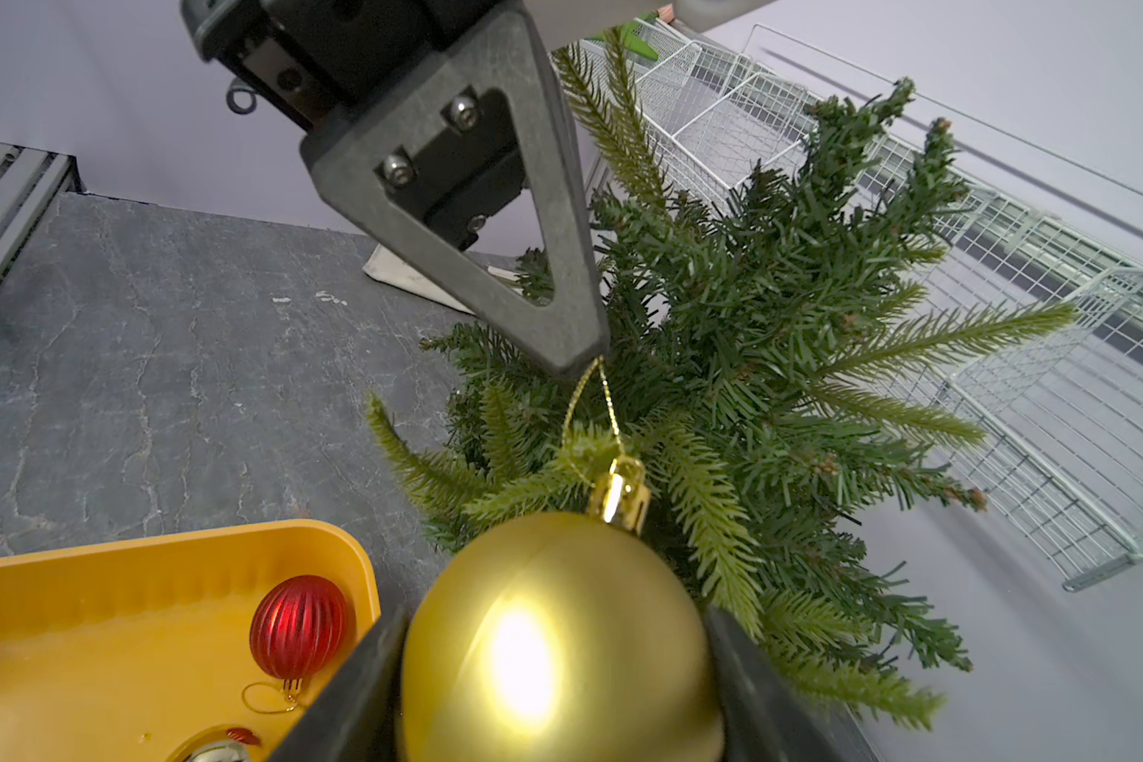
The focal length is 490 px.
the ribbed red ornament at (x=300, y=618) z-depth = 30.8 cm
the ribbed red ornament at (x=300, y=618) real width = 5.5 cm
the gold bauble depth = 6.7 cm
